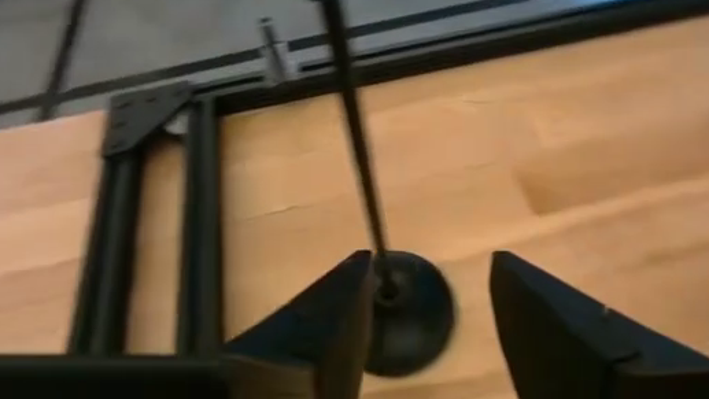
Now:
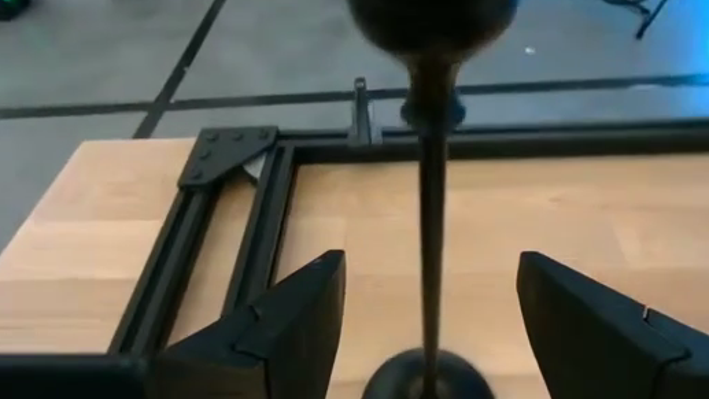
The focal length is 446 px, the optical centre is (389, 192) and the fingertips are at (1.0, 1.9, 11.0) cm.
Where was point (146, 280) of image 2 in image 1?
[92, 255]
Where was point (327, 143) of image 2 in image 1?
[245, 88]
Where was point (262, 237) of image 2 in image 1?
[203, 190]
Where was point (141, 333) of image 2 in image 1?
[102, 305]
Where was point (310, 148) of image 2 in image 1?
[229, 96]
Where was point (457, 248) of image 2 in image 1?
[389, 161]
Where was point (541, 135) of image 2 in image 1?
[452, 44]
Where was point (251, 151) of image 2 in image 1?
[168, 110]
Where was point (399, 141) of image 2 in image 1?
[318, 73]
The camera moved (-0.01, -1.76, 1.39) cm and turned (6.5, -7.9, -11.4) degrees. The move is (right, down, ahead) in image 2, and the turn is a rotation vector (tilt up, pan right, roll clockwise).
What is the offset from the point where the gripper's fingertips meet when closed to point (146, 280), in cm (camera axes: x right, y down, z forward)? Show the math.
In image 1: (92, 255)
Lens distortion: small
Without the rotation = (92, 255) rotated by (-6.5, 7.9, 11.4) degrees = (159, 249)
Parallax in y = 249 − 280 = -31 px
Pixels from centre = 249 − 192 = 57 px
Depth = (focal length × move down − pixels from centre × move ahead) ÷ parallax = (446 × (-1.76) − 57 × 1.39) ÷ (-31) = (-784.96 − 79.23) ÷ (-31) = -864.19 ÷ (-31) = 27.9 cm
Right of the camera ≈ -15.4 cm
Down from the camera ≈ 5.6 cm
From the fingertips = (right, down, depth) − fingertips = (-15.4, 5.6, 27.9) − (1.0, 1.9, 11.0) = (-16.4, 3.7, 16.9) cm
Between the fingers? no
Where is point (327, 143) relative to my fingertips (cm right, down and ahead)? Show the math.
In image 1: (245, 88)
Lens distortion: small
Without the rotation = (245, 88) rotated by (-6.5, 7.9, 11.4) degrees = (329, 123)
Parallax in y = 123 − 143 = -20 px
Pixels from centre = 123 − 192 = -69 px
Depth = (focal length × move down − pixels from centre × move ahead) ÷ parallax = (446 × (-1.76) − (-69) × 1.39) ÷ (-20) = (-784.96 − (-95.91)) ÷ (-20) = -689.05 ÷ (-20) = 34.5 cm
Right of the camera = (x − centre x) × depth ÷ focal length = (327 − 389) × 34.5 ÷ 446 = -4.8 cm
Down from the camera = (y − centre y) × depth ÷ focal length = (143 − 192) × 34.5 ÷ 446 = -3.8 cm
From the fingertips = (right, down, depth) − fingertips = (-4.8, -3.8, 34.5) − (1.0, 1.9, 11.0) = (-5.8, -5.7, 23.5) cm
Between the fingers? no
